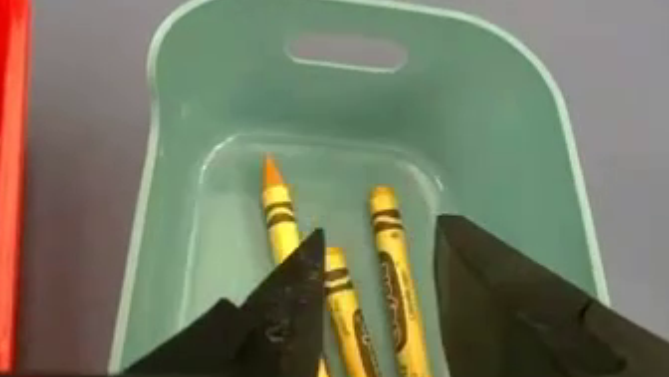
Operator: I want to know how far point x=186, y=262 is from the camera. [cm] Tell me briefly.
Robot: Maybe 18.2 centimetres.
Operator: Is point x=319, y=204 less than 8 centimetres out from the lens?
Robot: Nope.
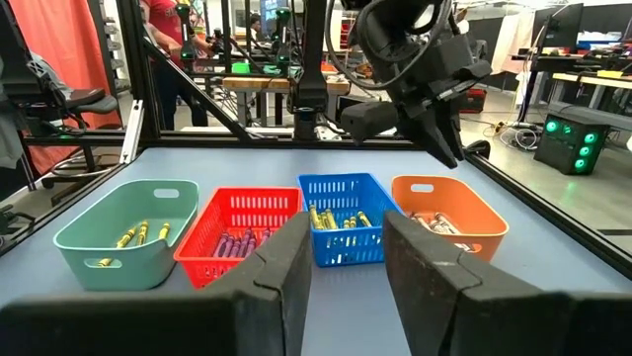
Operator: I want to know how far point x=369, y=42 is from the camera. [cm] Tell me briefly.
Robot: Maybe 36.6 centimetres.
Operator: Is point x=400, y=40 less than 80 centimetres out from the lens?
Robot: Yep.
